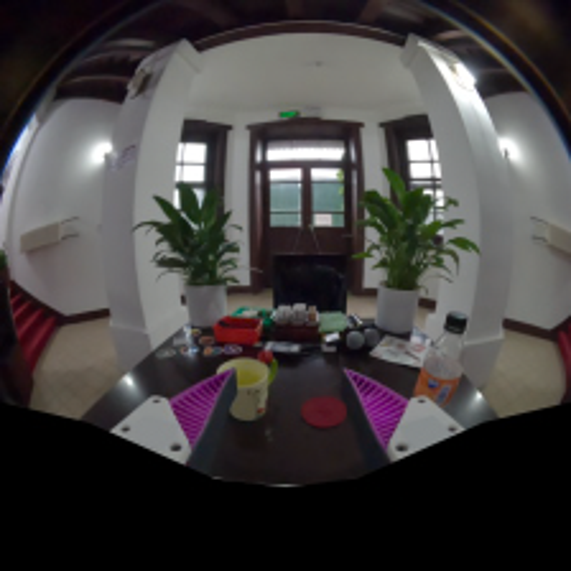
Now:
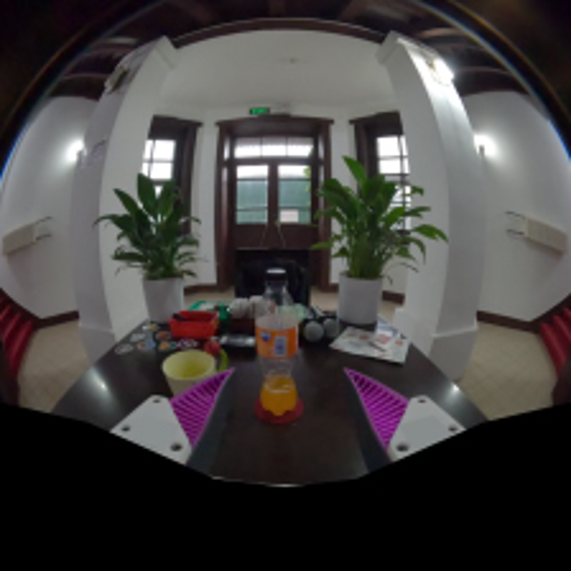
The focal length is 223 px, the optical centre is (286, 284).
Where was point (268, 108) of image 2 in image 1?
[298, 111]
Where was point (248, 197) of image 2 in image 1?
[281, 200]
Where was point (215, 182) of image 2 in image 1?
[248, 185]
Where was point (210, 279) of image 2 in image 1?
[244, 281]
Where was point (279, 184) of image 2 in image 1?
[312, 188]
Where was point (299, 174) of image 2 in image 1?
[332, 177]
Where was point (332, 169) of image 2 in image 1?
[365, 173]
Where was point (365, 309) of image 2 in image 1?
[402, 319]
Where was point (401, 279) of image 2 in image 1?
[435, 287]
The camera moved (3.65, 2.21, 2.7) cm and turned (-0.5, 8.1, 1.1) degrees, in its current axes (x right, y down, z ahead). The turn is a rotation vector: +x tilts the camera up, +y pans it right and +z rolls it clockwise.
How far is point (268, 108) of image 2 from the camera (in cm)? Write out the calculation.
Match in image 1: (298, 111)
Lens distortion: too large to triangulate
Depth: about 275.4 cm
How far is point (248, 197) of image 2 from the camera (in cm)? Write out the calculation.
Match in image 1: (281, 200)
Lens distortion: small
With the camera's turn undone = (281, 200) rotated by (0.5, -8.1, -1.1) degrees = (247, 197)
Disparity in x = 247 - 248 = -1 px, too small to triangulate
Depth: about 356.0 cm
